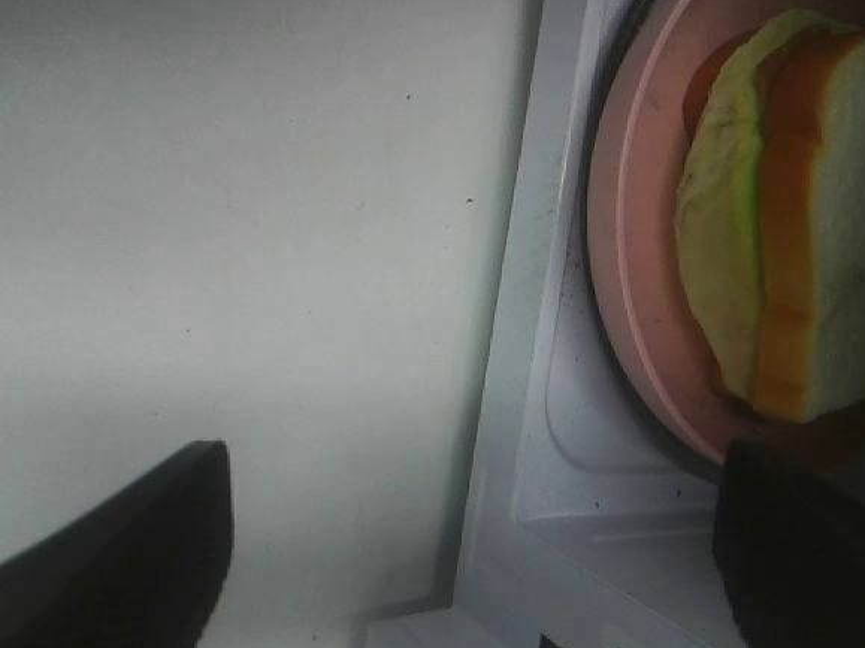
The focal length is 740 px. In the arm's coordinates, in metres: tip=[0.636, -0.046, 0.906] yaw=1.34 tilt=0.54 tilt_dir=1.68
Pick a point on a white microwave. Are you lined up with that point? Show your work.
White microwave: pixel (619, 515)
Where the gripper would land: (237, 312)
Error right in the picture ≈ 0.130 m
Error up in the picture ≈ -0.085 m
Picture right, in the arm's axes = (cos(yaw), sin(yaw)) = (cos(1.34), sin(1.34)) = (0.229, 0.973)
Picture up, in the arm's axes = (-sin(yaw), cos(yaw)) = (-0.973, 0.229)
Move = error right · picture right + error up · picture up = 0.130 · (0.229, 0.973) + (-0.085) · (-0.973, 0.229) = (0.112, 0.107) m
New position = tip + move = (0.636, -0.046) + (0.112, 0.107) = (0.748, 0.061) m
Distance to move = √(0.112² + 0.107²) = 0.155 m
Lined up (within 0.02 m)? 0.155 ≥ 0.02, so no
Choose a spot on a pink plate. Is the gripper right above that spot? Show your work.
Pink plate: pixel (705, 8)
Where the gripper would land: (237, 312)
Error right in the picture ≈ 0.160 m
Error up in the picture ≈ 0.107 m
Picture right, in the arm's axes = (cos(yaw), sin(yaw)) = (cos(1.34), sin(1.34)) = (0.229, 0.973)
Picture up, in the arm's axes = (-sin(yaw), cos(yaw)) = (-0.973, 0.229)
Move = error right · picture right + error up · picture up = 0.160 · (0.229, 0.973) + 0.107 · (-0.973, 0.229) = (-0.067, 0.180) m
New position = tip + move = (0.636, -0.046) + (-0.067, 0.180) = (0.569, 0.134) m
Distance to move = √((-0.067)² + 0.180²) = 0.192 m
Lined up (within 0.02 m)? 0.192 ≥ 0.02, so no
